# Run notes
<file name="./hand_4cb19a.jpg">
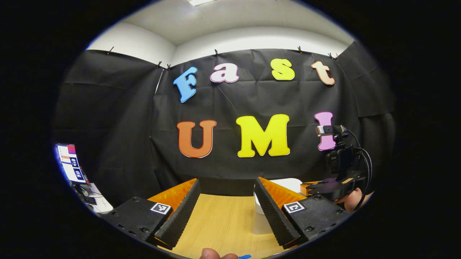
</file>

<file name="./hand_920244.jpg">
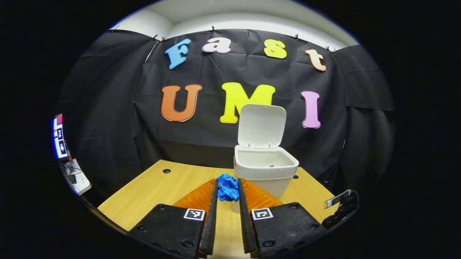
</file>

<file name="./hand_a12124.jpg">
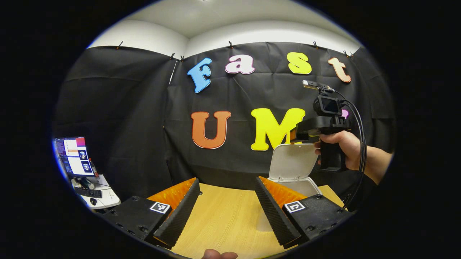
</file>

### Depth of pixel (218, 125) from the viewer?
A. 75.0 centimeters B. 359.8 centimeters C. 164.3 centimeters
A

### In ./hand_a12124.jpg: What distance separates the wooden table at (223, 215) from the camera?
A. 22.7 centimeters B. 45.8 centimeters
B

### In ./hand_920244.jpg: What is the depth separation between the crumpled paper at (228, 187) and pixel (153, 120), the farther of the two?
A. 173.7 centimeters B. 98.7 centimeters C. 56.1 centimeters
C

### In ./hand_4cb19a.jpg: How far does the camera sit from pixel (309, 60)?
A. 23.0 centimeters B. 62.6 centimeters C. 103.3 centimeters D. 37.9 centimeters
B

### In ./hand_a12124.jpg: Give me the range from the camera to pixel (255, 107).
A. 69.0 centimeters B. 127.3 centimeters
A

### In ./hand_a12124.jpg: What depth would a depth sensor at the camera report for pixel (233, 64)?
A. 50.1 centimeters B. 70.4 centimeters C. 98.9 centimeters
B

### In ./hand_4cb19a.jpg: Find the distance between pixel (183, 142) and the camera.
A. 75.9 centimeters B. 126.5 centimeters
A

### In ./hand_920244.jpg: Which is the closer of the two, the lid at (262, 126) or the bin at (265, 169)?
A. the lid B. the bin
B

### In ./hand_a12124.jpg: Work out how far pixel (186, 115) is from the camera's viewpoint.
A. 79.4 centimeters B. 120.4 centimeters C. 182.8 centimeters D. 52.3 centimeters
A

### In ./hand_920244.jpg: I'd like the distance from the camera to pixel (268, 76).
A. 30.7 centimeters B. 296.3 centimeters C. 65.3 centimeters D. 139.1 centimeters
C

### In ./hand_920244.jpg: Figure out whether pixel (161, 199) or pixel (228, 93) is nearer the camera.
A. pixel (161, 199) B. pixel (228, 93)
A

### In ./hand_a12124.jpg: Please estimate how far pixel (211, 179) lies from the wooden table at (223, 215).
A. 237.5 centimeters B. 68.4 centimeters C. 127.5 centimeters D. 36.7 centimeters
D

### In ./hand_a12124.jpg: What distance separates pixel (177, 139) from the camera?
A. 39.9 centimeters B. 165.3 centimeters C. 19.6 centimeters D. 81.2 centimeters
D

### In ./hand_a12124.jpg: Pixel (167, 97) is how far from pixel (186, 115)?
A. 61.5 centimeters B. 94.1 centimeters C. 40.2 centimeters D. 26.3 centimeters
D

